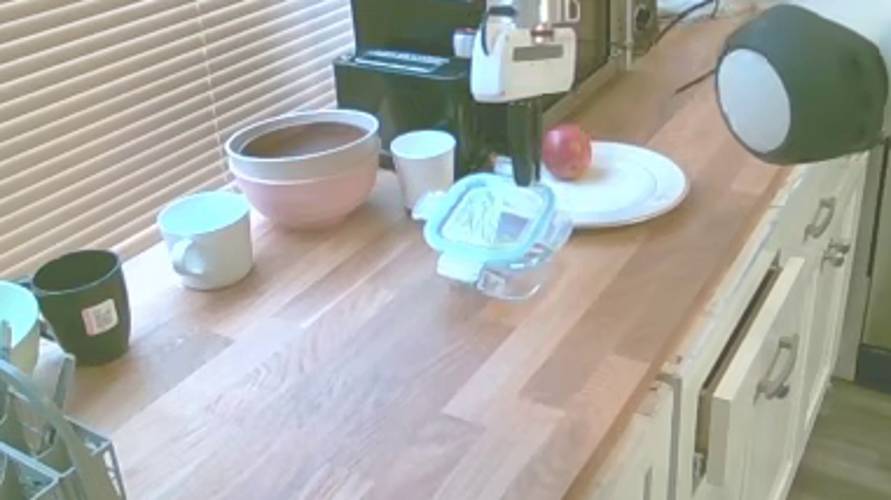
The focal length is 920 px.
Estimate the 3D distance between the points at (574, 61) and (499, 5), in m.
0.145
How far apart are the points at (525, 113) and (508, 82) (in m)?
0.070
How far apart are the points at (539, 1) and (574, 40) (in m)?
0.119
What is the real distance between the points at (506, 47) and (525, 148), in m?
0.134
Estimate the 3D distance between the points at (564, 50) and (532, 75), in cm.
9.4
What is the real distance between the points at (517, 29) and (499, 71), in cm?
5.8
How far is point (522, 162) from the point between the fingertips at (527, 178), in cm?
2.2
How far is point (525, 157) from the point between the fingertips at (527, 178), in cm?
2.8
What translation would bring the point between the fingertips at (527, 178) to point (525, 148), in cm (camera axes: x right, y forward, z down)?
-0.4, -2.0, -3.3
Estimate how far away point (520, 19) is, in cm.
96.1
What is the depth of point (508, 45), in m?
0.932
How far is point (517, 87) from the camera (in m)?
0.958
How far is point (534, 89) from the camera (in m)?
0.992
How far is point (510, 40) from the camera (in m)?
0.936
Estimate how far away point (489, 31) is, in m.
0.926
